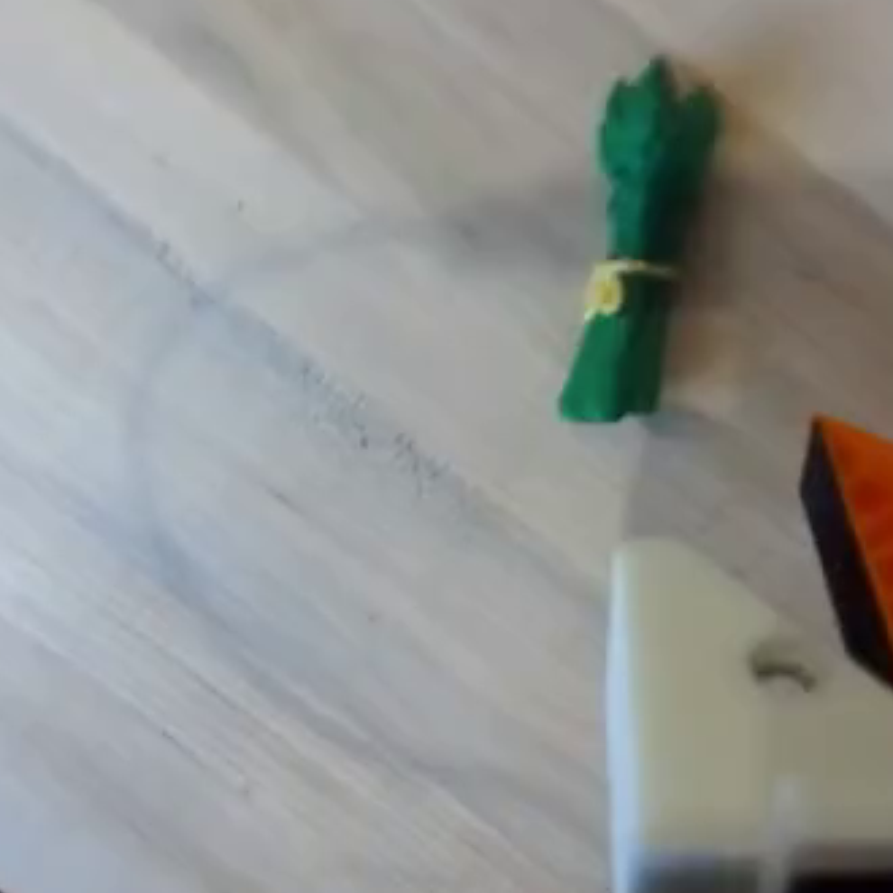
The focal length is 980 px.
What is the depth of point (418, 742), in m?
0.330
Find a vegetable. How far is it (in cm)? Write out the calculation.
Location: (634, 244)
Opposite edges: (594, 420), (673, 66)
Span in the image = √((673 - 594)² + (420 - 66)²) = 363 px
Physical span ≈ 11.0 cm
Depth = focal length × physical span / span in the image = 980 × 11.0 / 363 = 29.7 cm
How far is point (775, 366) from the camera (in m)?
0.309
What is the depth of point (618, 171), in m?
0.287
